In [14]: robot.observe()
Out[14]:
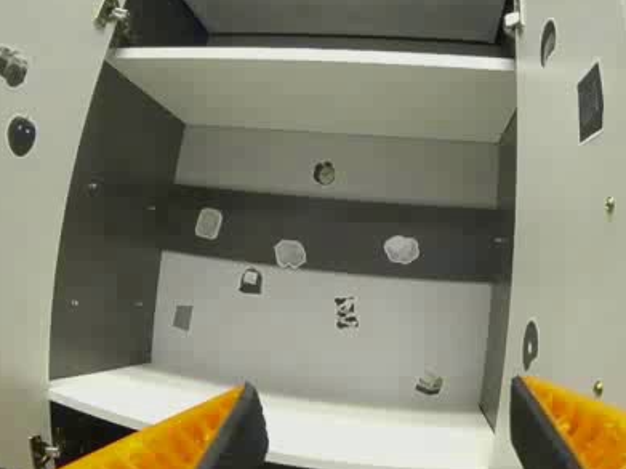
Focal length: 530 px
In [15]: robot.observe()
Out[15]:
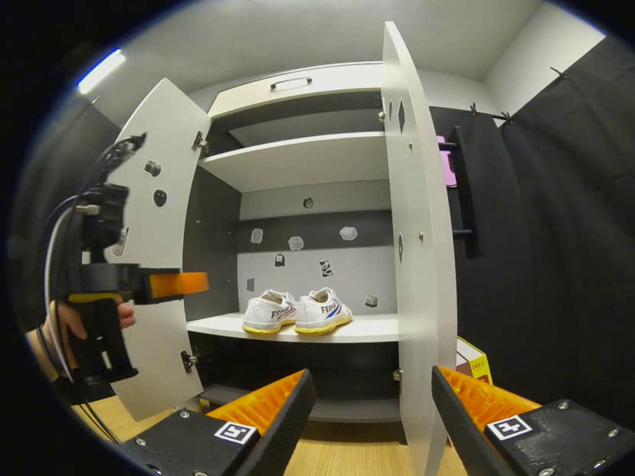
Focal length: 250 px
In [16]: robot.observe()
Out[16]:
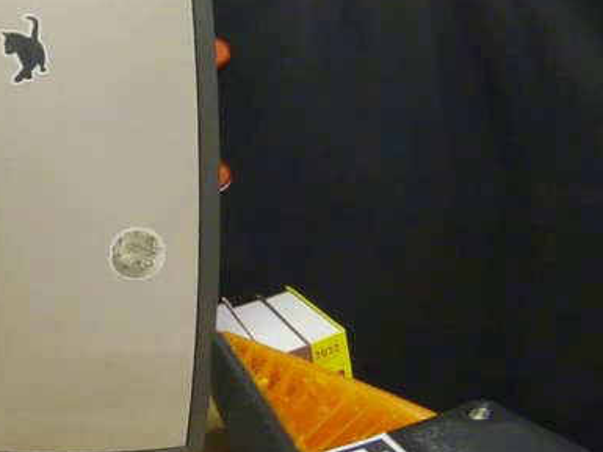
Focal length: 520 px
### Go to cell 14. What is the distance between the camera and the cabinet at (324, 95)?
0.613 m.

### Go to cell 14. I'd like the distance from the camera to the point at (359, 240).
0.745 m.

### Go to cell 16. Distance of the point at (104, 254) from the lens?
0.368 m.

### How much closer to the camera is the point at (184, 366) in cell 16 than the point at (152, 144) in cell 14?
0.293 m.

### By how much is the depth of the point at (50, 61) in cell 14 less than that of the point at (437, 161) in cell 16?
0.550 m.

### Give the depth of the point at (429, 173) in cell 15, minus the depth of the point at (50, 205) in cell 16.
-0.177 m.

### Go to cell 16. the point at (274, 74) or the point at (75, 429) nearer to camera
The point at (75, 429).

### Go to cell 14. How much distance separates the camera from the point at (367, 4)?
0.641 m.

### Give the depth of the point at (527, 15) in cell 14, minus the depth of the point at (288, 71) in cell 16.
-0.471 m.

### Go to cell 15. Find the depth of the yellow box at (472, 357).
0.343 m.

